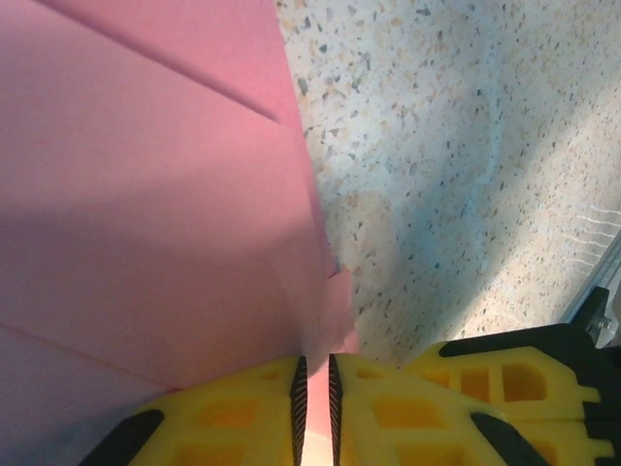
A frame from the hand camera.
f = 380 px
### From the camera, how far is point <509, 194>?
15.4 centimeters

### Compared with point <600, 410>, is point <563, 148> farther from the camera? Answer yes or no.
yes

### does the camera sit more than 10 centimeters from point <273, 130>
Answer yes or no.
no

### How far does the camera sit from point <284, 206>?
7.8 centimeters

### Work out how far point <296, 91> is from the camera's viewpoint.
7.3 centimeters

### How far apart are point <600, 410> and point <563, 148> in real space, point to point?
14.2 centimeters

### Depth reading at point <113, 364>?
6.2 centimeters

